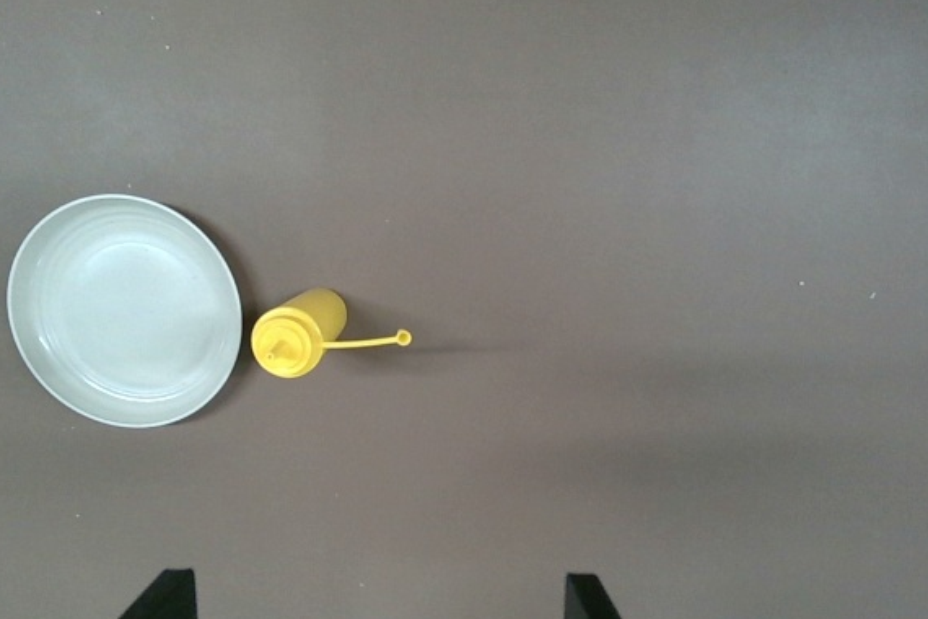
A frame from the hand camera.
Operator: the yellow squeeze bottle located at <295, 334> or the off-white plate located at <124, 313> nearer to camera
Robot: the yellow squeeze bottle
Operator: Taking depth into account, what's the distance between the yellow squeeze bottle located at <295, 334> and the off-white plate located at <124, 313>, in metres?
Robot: about 0.230m
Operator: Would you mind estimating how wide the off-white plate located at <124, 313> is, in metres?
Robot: about 0.197m
